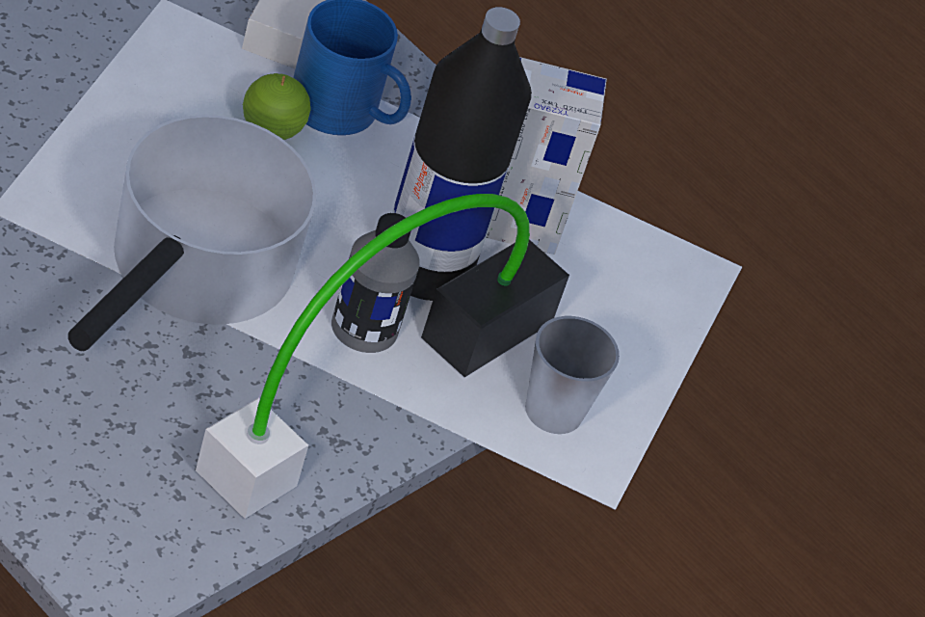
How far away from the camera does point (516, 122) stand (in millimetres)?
2674

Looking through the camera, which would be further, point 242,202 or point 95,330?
point 242,202

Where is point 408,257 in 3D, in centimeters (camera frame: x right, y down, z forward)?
(-4.8, -4.4, 269.6)

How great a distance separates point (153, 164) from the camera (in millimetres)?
2788

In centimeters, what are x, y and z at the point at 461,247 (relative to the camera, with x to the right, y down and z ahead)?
(-0.1, -5.5, 277.1)

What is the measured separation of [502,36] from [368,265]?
0.776ft

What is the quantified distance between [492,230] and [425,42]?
1415 millimetres

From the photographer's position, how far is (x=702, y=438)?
3.882 meters

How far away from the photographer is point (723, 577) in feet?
12.259

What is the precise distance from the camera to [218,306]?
8.934 feet

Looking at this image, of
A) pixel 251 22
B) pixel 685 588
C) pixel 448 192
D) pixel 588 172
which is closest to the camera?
pixel 448 192

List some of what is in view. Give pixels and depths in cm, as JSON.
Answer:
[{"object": "cup", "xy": [568, 372], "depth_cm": 276.1}, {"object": "mug", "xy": [349, 67], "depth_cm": 287.1}]

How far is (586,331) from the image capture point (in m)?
2.730

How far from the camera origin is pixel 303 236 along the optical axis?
2.733 meters

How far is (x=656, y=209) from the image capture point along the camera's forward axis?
13.587ft

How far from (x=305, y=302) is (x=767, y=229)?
1.488 meters

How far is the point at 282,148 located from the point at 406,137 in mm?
206

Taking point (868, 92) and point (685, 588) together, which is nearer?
point (685, 588)
